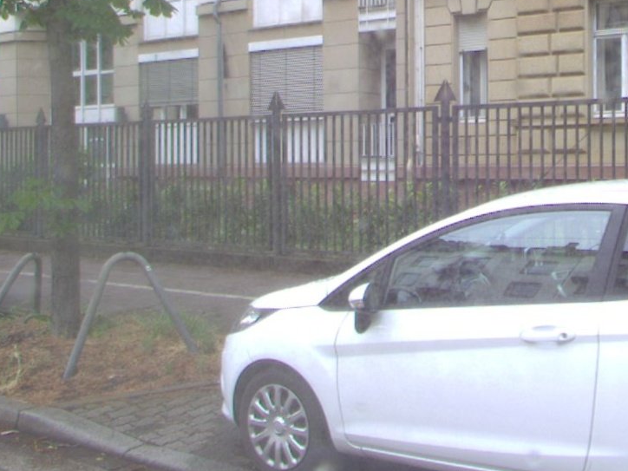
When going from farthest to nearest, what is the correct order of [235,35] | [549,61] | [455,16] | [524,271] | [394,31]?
[235,35] > [394,31] > [455,16] > [549,61] > [524,271]

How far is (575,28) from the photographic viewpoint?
14.1 m

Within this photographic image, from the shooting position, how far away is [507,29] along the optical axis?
15194 millimetres

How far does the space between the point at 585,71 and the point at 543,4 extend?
1428mm

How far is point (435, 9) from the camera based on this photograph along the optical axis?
53.1 feet

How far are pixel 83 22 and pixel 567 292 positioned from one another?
13.3 ft

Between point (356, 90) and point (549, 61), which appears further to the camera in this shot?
point (356, 90)

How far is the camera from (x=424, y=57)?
16494 mm

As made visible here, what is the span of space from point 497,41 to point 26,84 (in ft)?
49.4

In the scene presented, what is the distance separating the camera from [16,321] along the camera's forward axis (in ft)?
25.1

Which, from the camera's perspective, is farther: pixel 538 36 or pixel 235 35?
pixel 235 35

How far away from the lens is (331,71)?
17948 mm

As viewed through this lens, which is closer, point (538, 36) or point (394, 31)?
point (538, 36)

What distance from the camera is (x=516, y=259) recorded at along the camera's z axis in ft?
16.7

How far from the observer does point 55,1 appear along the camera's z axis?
6840mm

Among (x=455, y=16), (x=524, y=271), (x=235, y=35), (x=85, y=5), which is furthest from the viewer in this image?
(x=235, y=35)

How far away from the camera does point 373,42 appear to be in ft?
58.2

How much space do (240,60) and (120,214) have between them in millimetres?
7104

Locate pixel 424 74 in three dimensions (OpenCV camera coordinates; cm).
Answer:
(219, -304, 1648)

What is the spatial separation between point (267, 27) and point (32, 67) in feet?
30.2

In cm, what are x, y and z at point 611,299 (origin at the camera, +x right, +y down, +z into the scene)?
(173, 37, 478)

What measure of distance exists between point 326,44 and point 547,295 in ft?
44.9

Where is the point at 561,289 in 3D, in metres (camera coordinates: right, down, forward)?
(1.45, 0.31, 4.85)
